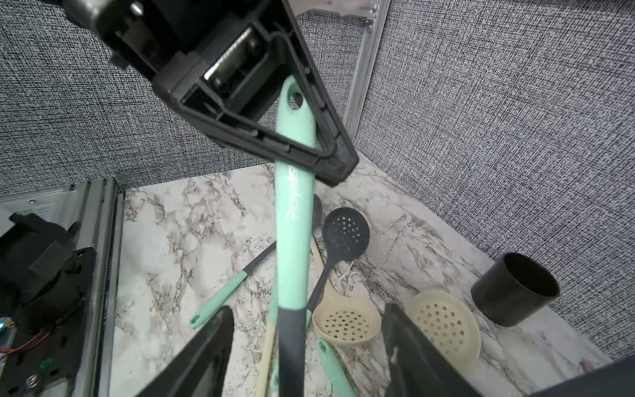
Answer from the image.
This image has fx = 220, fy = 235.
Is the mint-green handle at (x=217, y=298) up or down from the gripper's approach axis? down
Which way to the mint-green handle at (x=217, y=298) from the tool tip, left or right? left
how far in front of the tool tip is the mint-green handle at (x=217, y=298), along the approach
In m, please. about 0.190 m
